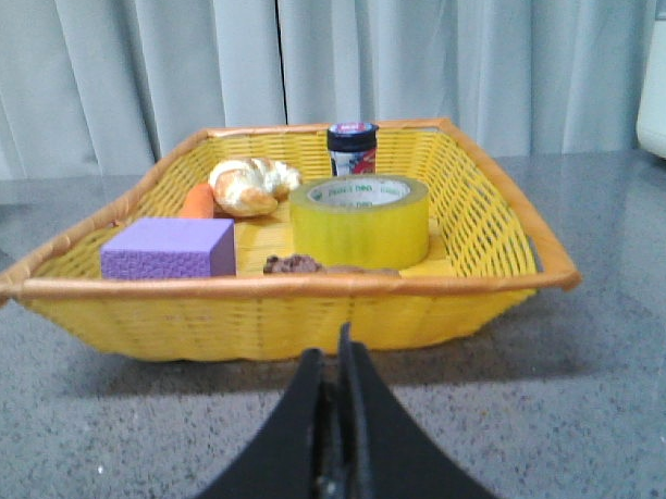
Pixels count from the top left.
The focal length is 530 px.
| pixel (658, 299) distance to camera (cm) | 35.3 |
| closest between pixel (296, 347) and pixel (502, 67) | pixel (296, 347) |
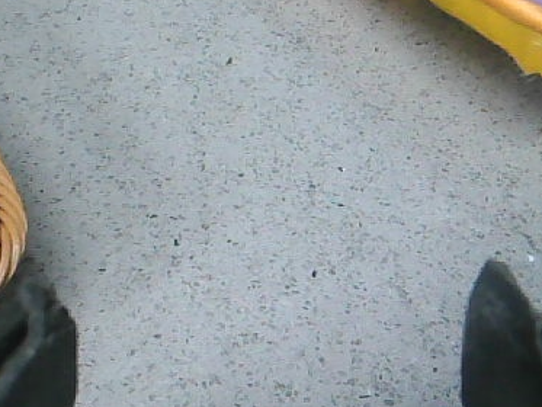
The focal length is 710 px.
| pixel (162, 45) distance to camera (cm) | 38.6 |
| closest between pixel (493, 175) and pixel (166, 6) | pixel (493, 175) |
